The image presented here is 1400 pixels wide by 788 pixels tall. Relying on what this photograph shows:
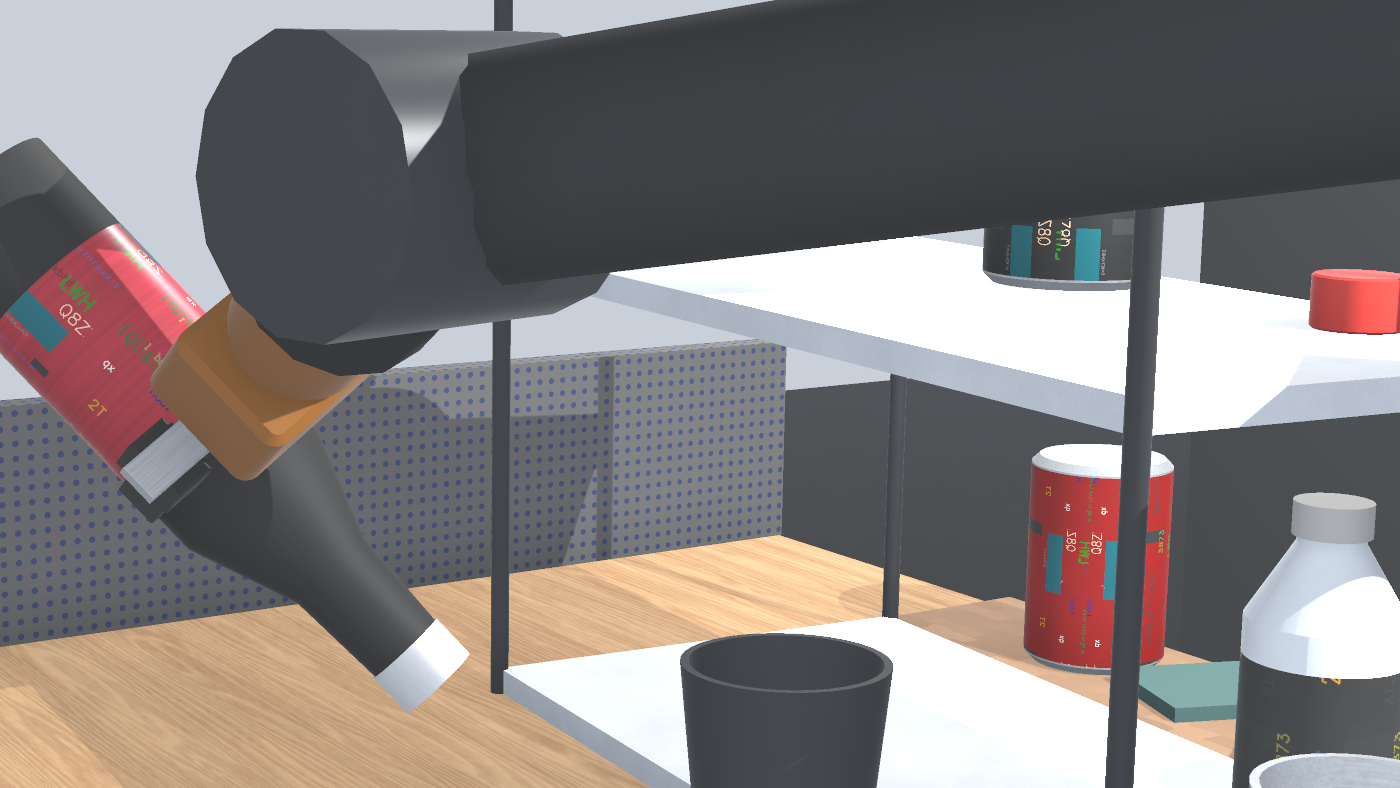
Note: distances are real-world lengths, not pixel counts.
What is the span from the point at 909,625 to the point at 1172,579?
3.327 m

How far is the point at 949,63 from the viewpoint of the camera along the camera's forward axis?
50.1 cm

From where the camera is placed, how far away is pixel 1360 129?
0.469 m

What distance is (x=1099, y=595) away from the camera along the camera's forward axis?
1175 mm

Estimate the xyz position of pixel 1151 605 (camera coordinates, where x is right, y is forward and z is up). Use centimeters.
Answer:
(23.5, 118.5, -11.0)

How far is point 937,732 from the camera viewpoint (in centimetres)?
104.6

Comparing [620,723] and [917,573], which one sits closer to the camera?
[620,723]

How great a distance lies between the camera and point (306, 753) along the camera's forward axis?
1037 mm

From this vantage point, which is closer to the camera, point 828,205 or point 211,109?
point 828,205

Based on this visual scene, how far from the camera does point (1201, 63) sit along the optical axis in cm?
47.5

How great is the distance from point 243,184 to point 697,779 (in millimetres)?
307

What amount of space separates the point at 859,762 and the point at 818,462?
4.769 meters

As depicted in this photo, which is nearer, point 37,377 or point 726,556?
point 37,377

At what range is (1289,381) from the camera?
73.8 cm

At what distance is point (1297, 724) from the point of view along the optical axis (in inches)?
33.05

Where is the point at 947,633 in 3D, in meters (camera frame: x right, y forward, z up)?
(0.137, 1.261, -0.132)

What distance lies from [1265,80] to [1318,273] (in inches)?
16.27
